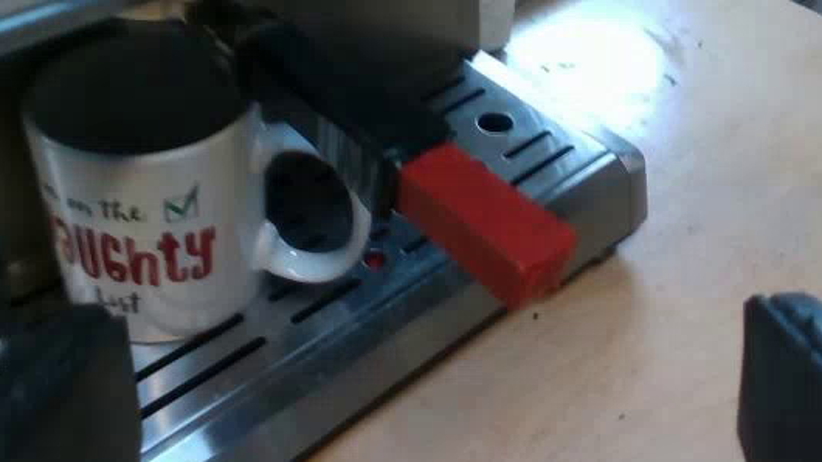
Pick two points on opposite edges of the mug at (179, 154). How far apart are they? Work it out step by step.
Actual size ≈ 11.7 cm
Edges: (132, 32), (240, 309)
Apparent size = √((240 − 132)² + (309 − 32)²) = 297 px
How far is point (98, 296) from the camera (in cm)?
35.1
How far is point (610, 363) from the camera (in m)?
0.442
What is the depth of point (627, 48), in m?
0.655
